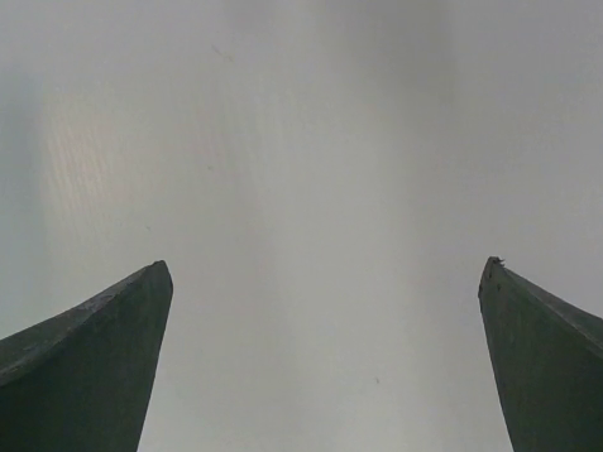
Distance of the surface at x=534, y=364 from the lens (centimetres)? About 11.0 cm
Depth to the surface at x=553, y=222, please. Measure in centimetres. About 20.0 cm
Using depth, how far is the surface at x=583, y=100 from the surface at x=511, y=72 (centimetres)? About 2.8 cm
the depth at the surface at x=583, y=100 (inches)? About 7.6 in
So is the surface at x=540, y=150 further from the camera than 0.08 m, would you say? Yes
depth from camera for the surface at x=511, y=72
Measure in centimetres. About 19.9 cm
